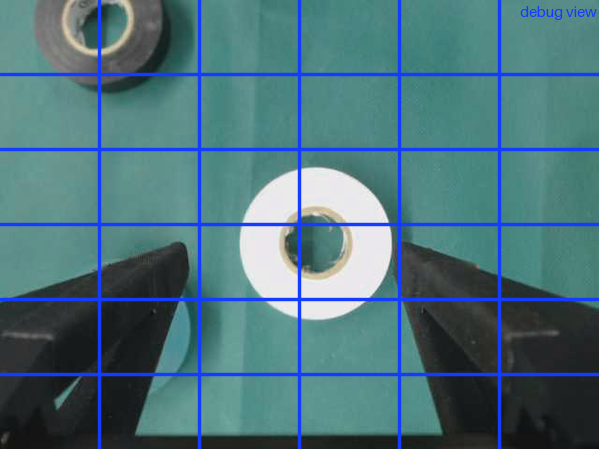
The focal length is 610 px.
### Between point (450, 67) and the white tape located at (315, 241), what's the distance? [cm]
approx 11cm

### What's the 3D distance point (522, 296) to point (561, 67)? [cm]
roughly 25cm

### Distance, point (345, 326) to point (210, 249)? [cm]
Somewhere around 8cm.

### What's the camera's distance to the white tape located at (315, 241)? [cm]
About 32cm.

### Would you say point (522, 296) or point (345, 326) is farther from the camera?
Point (345, 326).

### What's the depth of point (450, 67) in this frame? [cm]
Depth: 31cm.

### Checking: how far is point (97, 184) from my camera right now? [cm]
Point (97, 184) sits about 32cm away.

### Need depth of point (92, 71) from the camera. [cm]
30cm from the camera.

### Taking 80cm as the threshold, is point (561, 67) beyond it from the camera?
no

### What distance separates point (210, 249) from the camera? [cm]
Looks like 32cm.

